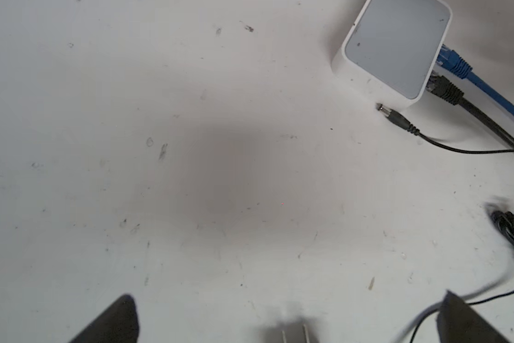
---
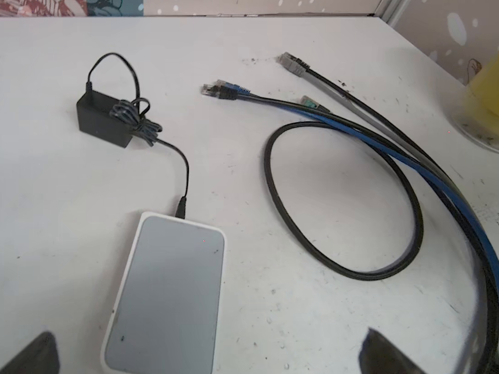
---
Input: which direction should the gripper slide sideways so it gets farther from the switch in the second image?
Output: Right.
